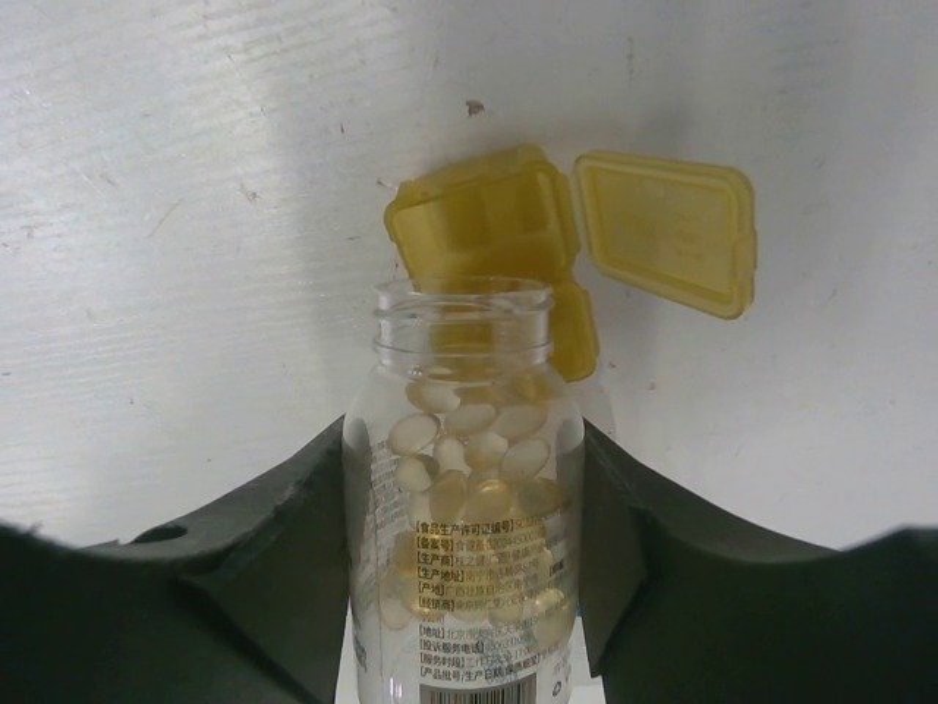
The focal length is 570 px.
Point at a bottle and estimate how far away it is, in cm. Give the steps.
Pixel: (463, 429)
Edges: (345, 490), (581, 490)
Size in the image = 581 - 345 = 236 px
Actual size ≈ 4.8 cm
Depth = focal length × actual size / size in the image = 570 × 4.8 / 236 = 11.6 cm
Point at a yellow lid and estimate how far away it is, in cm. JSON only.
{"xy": [669, 223], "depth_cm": 10.7}
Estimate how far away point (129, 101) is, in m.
0.132
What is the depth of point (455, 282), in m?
0.123
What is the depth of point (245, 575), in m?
0.066
